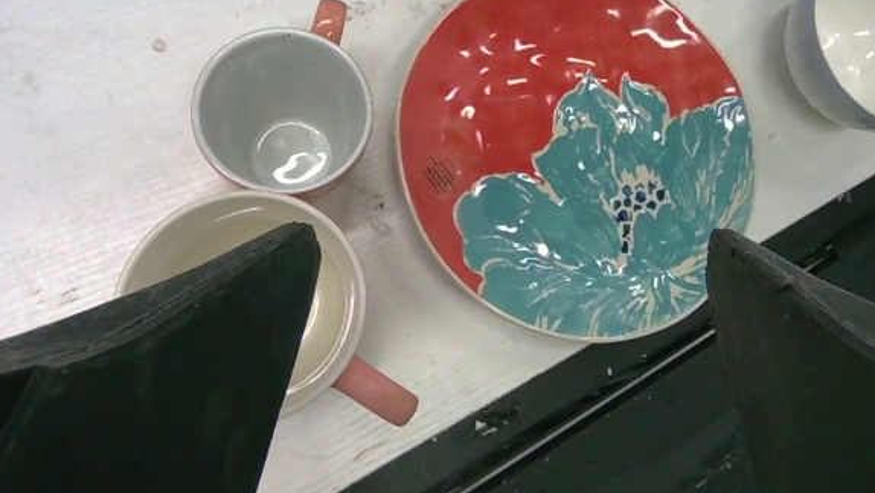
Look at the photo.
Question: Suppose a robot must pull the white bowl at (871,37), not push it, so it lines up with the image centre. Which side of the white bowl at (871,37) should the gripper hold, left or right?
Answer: Left

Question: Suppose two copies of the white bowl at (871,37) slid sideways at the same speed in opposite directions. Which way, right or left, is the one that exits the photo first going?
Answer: Right

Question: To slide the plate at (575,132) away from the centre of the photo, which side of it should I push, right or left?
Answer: Left

